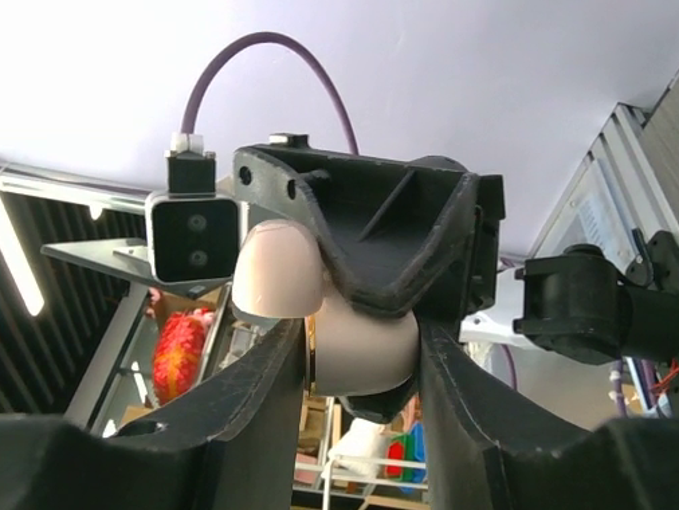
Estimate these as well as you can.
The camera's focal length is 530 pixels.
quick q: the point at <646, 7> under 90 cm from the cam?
yep
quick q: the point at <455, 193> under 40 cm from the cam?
yep
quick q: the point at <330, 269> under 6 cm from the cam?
nope
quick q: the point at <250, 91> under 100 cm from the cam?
yep
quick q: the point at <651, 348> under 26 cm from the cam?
nope
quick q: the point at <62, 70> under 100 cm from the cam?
yep
